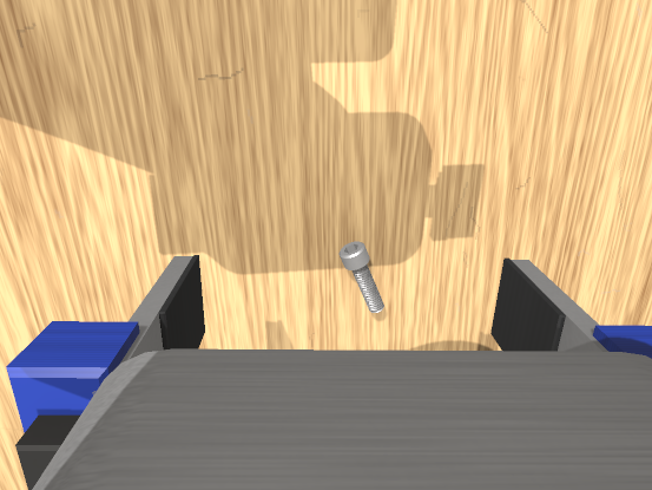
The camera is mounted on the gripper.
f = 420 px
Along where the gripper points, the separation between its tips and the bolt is 0.035 metres.
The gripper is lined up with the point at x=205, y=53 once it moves 0.039 metres to the left and 0.057 metres up.
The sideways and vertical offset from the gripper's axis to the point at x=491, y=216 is 0.055 metres to the right and 0.002 metres up.
